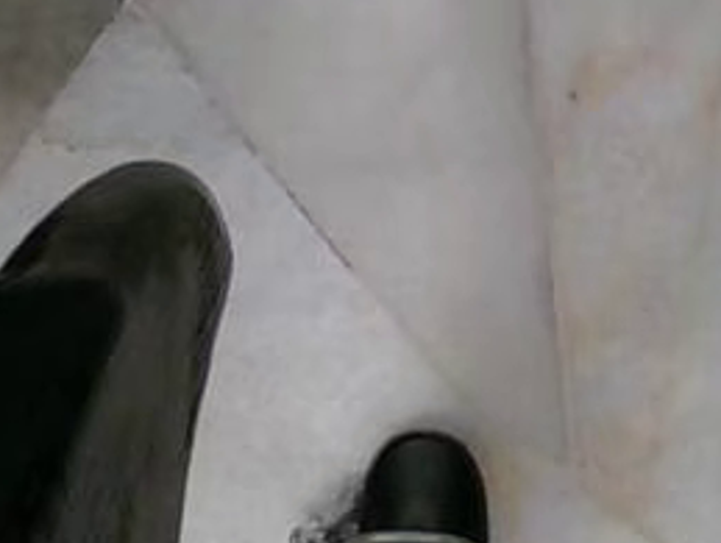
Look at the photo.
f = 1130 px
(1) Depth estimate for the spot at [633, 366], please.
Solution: around 25.6 inches
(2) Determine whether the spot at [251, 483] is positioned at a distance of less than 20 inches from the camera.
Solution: no
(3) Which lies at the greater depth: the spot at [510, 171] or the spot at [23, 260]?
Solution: the spot at [510, 171]
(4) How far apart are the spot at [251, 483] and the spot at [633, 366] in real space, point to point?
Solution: around 9.1 inches
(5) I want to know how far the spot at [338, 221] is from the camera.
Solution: around 26.2 inches
